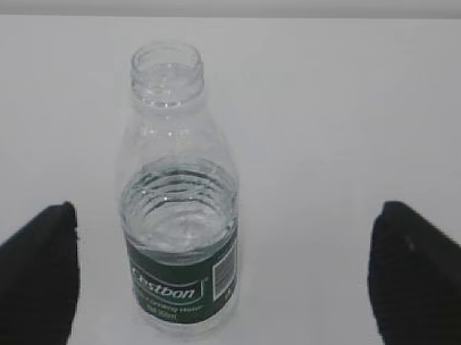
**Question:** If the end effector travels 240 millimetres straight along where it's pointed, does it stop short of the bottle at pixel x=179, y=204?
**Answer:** No.

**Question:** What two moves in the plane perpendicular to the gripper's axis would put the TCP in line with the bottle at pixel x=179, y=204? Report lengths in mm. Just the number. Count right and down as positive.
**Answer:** [-16, 70]

